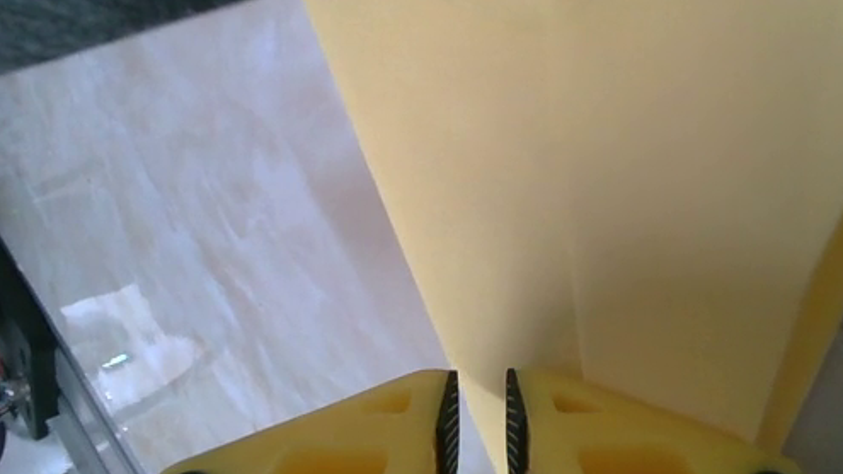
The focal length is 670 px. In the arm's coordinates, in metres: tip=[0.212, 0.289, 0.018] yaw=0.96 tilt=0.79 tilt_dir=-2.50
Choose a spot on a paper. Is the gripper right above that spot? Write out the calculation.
Paper: pixel (702, 74)
Going straight down, the gripper lands at: (523, 378)
Offset right in the image ≈ 0.025 m
Offset up in the image ≈ 0.047 m
Image right, in the arm's axes = (cos(yaw), sin(yaw)) = (cos(0.96), sin(0.96)) = (0.574, 0.819)
Image up, in the arm's axes = (-sin(yaw), cos(yaw)) = (-0.819, 0.574)
Move = offset right · image right + offset up · image up = 0.025 · (0.574, 0.819) + 0.047 · (-0.819, 0.574) = (-0.024, 0.047) m
Goal = tip + move = (0.212, 0.289) + (-0.024, 0.047) = (0.188, 0.336) m
Length of the move = √((-0.024)² + 0.047²) = 0.053 m
Lined up (within 0.02 m)? 0.053 ≥ 0.02, so no
